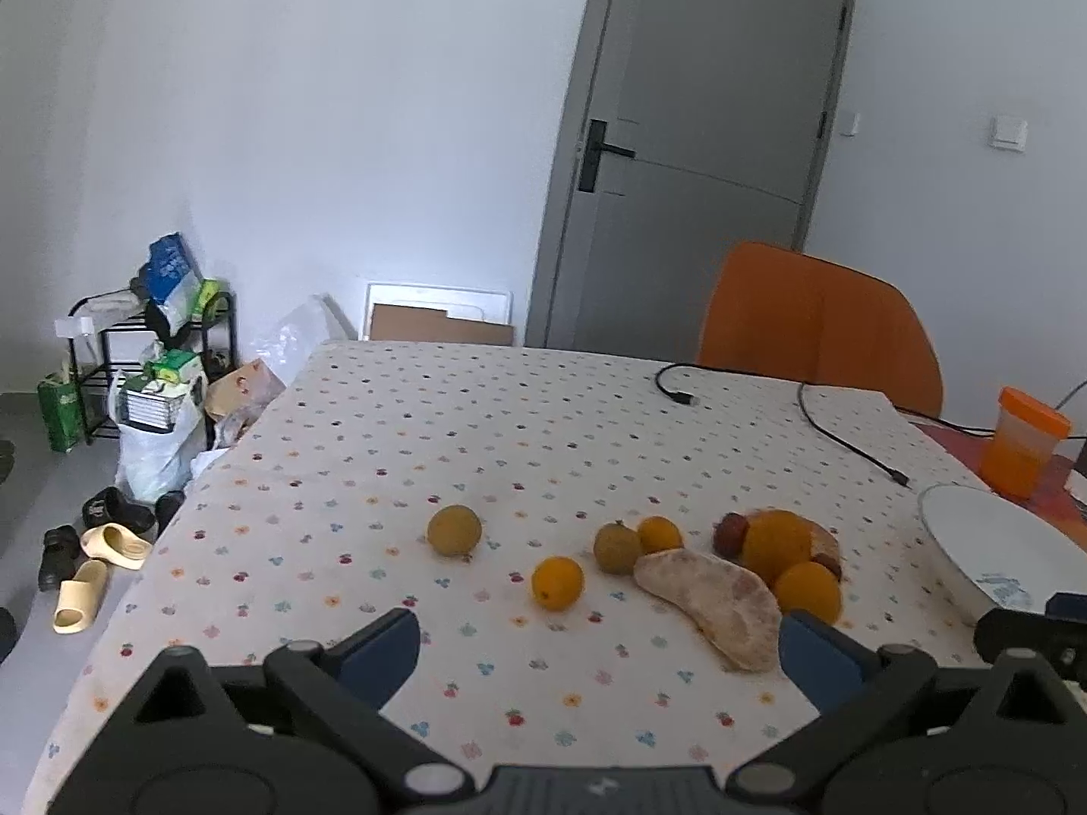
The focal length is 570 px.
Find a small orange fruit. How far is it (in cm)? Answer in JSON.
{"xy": [807, 584], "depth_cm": 27.8}
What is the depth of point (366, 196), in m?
1.49
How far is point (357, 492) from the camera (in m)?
0.33
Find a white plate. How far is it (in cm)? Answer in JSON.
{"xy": [993, 554], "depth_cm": 38.8}
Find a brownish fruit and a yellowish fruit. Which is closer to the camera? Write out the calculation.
Brownish fruit: pixel (731, 530), depth: about 33.5 cm
Yellowish fruit: pixel (453, 530), depth: about 28.8 cm
Depths: 28.8 < 33.5
Closer: yellowish fruit
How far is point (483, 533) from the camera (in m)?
0.32
